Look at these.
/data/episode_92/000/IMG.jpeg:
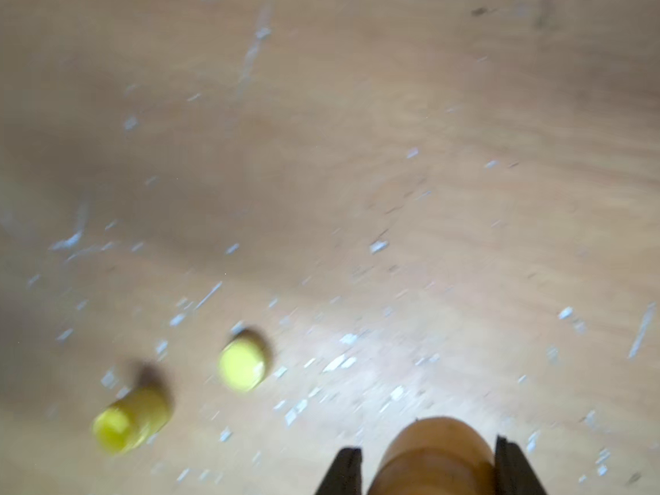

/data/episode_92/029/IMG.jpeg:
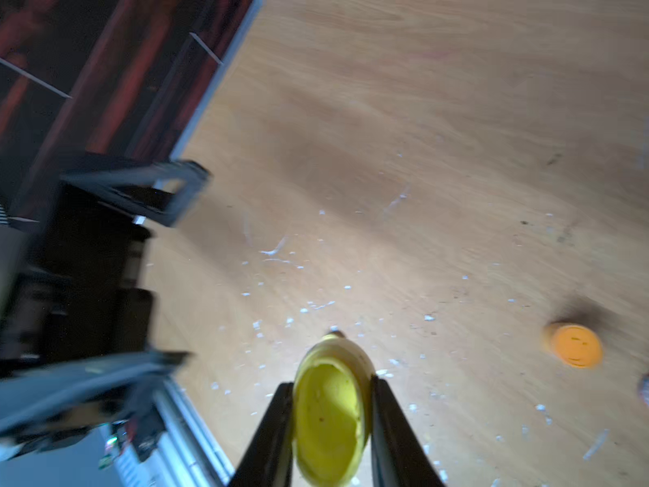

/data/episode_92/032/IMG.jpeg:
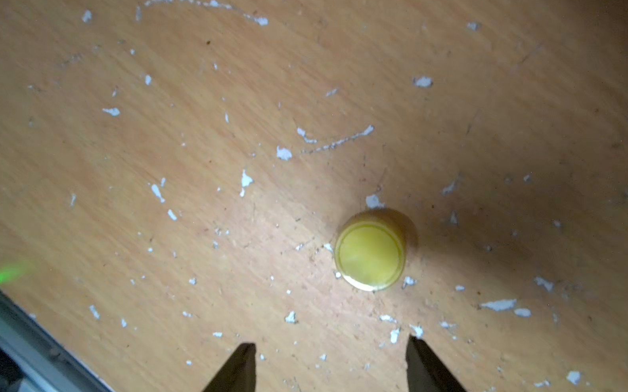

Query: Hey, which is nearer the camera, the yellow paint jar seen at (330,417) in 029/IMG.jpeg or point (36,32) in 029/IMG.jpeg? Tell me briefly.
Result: The yellow paint jar seen at (330,417) in 029/IMG.jpeg sits closer.
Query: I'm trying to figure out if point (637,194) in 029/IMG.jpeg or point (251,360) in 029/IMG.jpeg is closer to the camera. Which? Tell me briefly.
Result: Point (637,194) in 029/IMG.jpeg, I think.
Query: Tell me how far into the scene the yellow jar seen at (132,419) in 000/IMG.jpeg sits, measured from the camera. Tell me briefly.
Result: 30.1 cm or so.
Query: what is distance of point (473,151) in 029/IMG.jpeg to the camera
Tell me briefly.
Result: 31.8 cm or so.
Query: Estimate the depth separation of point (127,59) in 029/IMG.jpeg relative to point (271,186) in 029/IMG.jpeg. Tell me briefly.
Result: 6.8 cm.
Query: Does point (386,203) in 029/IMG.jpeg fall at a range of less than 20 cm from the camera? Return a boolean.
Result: false
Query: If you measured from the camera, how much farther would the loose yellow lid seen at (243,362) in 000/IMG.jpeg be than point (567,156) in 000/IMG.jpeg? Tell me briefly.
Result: That's about 9.5 cm.
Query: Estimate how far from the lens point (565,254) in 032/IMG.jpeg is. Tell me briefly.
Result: Looks like 10.8 cm.
